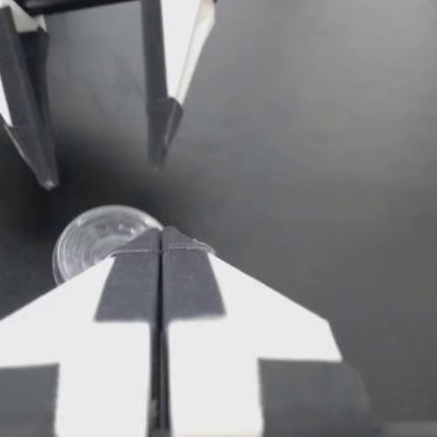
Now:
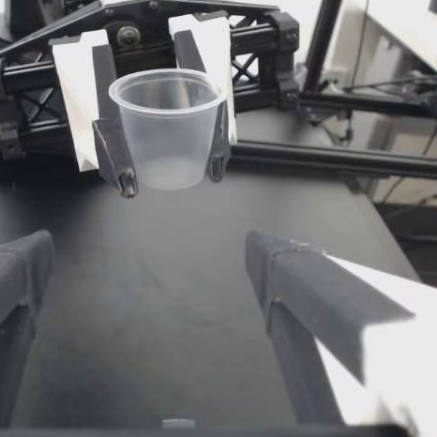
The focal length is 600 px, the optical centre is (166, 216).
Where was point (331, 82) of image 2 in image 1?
out of view
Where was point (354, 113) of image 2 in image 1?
out of view
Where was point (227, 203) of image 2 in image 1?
out of view
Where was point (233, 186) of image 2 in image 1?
out of view
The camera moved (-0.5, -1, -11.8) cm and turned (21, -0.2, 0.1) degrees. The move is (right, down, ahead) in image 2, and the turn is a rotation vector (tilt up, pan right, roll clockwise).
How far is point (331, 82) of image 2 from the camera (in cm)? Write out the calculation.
Same point in image 1: out of view, so can't triangulate
Depth ≈ 60.0 cm
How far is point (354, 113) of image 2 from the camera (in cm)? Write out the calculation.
Same point in image 1: out of view, so can't triangulate
Depth ≈ 59.7 cm
